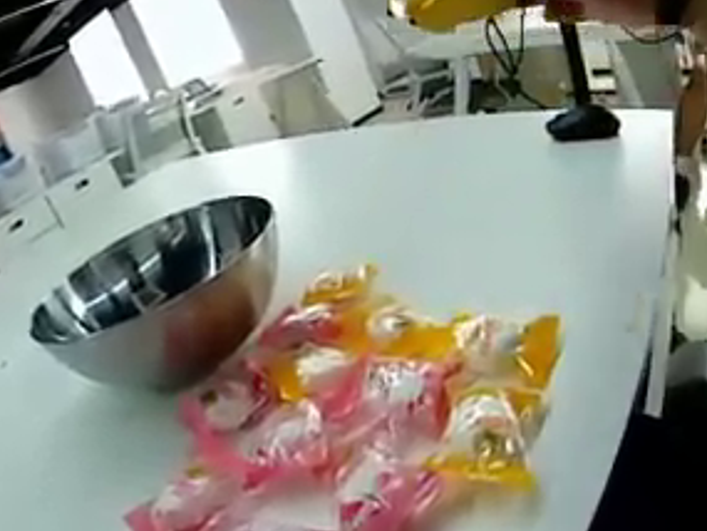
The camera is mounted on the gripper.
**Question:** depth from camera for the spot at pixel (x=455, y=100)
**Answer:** 2.43 m

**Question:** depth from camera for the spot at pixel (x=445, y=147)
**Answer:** 0.70 m

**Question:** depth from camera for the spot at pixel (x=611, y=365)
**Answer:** 0.26 m

